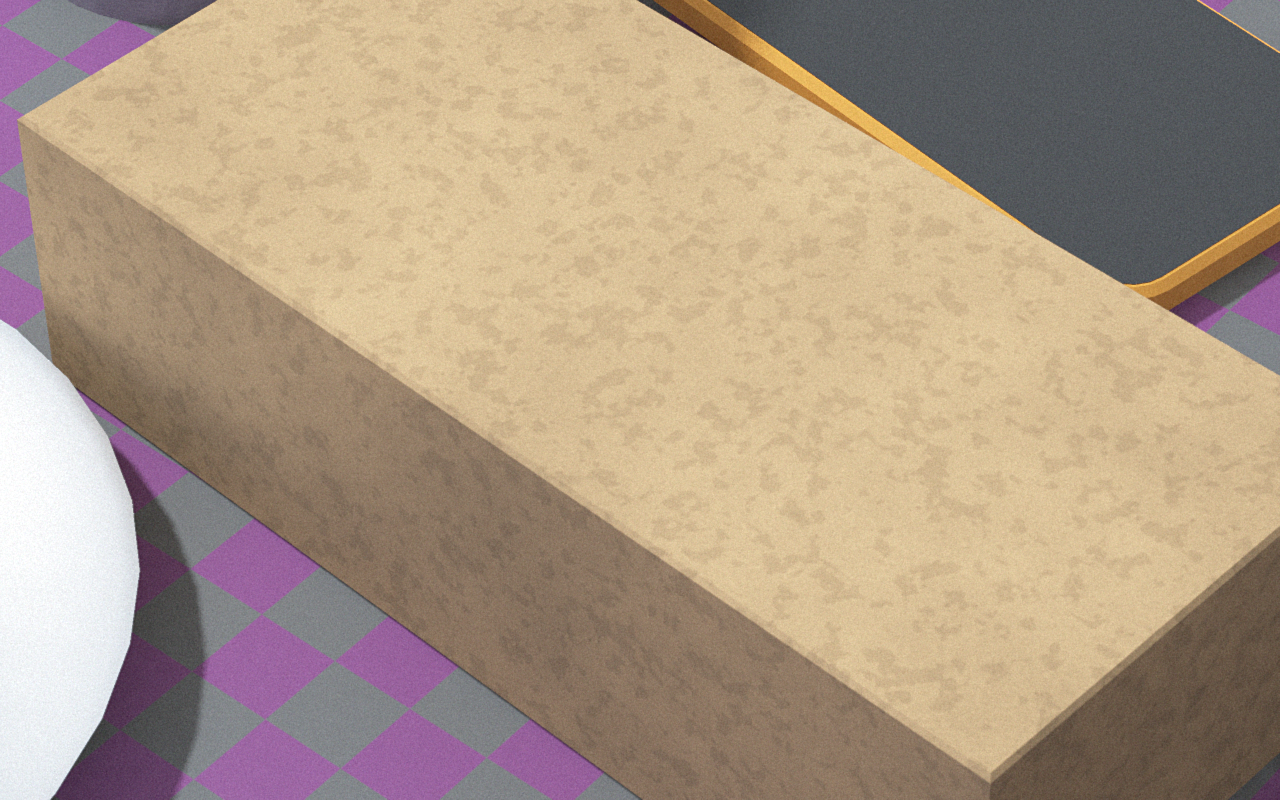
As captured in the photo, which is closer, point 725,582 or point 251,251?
point 725,582

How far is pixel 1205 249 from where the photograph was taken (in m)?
0.659

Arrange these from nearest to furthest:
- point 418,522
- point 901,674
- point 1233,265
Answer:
point 901,674, point 418,522, point 1233,265

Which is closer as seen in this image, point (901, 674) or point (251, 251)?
point (901, 674)

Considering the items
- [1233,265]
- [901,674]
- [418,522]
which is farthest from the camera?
[1233,265]

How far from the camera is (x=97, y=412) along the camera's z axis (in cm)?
64.2

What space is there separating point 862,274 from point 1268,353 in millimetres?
101

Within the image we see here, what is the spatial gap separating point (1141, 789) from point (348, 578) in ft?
0.443

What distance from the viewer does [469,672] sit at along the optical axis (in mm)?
598

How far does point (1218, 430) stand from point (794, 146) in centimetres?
8.8

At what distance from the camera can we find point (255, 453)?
0.611 meters

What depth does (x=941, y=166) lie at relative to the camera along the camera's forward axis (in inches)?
26.58

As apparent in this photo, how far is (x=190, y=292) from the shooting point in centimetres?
59.9

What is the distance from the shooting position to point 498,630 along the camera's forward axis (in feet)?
1.916

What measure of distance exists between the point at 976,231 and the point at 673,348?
0.175 feet

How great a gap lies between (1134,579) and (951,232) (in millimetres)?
77

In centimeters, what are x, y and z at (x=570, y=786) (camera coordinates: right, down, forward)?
(-1.1, 5.8, 58.2)

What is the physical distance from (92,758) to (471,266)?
0.095m

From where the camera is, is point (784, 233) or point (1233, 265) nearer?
point (784, 233)

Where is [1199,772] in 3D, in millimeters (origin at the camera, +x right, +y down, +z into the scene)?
(82, 55, 565)

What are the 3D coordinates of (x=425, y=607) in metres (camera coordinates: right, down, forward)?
(-0.033, 0.032, 0.597)

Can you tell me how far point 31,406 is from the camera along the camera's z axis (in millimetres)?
623

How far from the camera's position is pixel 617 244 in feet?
1.926
